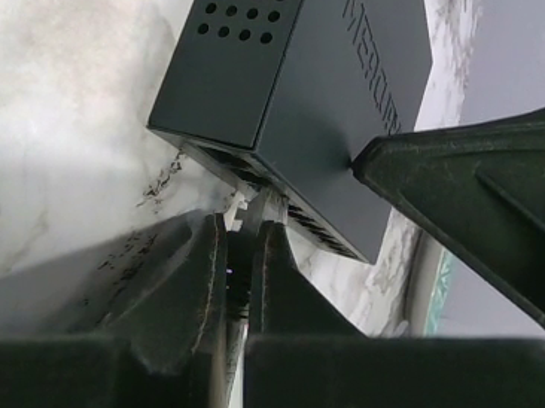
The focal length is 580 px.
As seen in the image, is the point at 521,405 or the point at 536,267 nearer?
the point at 521,405

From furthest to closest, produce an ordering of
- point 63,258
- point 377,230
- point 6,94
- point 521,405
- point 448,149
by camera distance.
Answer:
point 377,230, point 448,149, point 63,258, point 6,94, point 521,405

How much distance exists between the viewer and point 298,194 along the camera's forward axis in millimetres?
140

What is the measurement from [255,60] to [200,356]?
64 mm

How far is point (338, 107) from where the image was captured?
153mm

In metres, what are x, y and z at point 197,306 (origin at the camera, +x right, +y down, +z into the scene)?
(-0.012, 0.016, 0.092)

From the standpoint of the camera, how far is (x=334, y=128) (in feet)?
0.504

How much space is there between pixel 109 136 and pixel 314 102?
0.049 metres

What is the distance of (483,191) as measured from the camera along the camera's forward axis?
17.7 centimetres

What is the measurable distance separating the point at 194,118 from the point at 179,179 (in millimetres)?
25

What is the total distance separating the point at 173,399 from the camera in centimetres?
4.7

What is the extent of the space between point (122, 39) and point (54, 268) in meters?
0.043

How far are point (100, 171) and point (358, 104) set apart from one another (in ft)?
0.283

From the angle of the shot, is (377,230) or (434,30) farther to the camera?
(434,30)

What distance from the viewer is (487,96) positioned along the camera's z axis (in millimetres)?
705

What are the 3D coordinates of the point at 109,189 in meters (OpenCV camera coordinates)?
(-0.032, -0.003, 0.114)

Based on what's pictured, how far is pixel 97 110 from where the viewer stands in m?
0.105

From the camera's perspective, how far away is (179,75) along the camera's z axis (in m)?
0.118

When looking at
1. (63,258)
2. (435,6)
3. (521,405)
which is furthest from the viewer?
(435,6)

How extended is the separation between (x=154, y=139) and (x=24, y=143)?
0.114ft

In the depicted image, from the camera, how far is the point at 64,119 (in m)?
0.098

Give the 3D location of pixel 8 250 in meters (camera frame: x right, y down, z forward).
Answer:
(-0.042, 0.007, 0.094)

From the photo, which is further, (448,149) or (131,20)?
(448,149)
